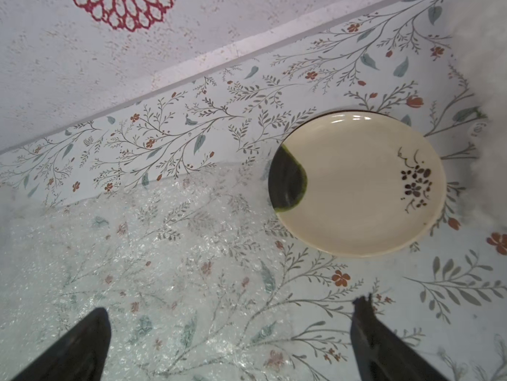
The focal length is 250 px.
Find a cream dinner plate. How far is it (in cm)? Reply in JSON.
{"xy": [358, 175], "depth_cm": 26.4}
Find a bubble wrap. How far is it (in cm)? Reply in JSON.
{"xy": [142, 253], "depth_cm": 31.8}
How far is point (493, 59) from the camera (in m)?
0.169
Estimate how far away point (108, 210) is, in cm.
36.9
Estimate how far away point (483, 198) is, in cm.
19.2
